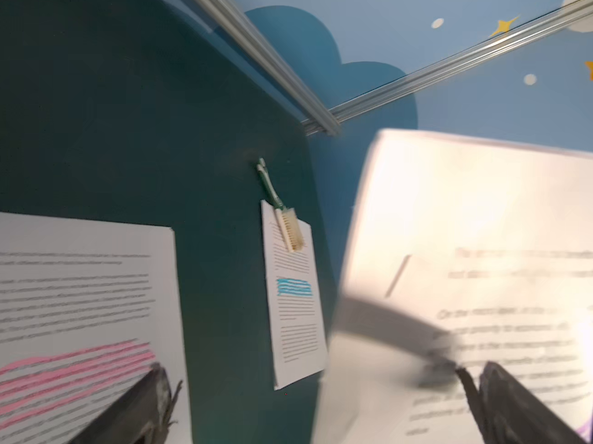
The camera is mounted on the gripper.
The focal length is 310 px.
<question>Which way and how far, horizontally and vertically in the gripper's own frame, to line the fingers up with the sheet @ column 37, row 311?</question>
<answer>left 21.9 centimetres; down 8.8 centimetres</answer>
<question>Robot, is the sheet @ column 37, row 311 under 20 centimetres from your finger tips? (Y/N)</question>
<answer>N</answer>
